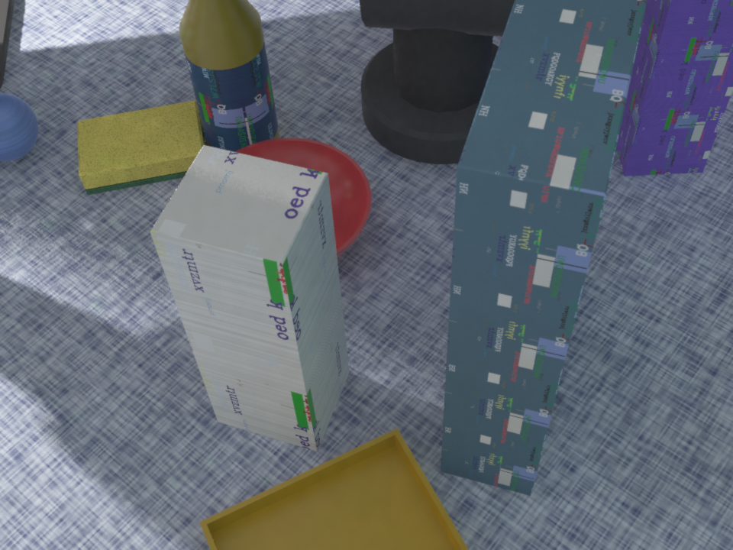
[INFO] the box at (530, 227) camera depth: 38.7 cm
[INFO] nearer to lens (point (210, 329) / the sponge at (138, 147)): point (210, 329)
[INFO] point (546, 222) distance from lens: 38.1 cm
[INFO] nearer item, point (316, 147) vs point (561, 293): point (561, 293)
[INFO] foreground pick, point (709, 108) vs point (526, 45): point (526, 45)
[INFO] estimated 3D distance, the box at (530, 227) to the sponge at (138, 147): 46.0 cm
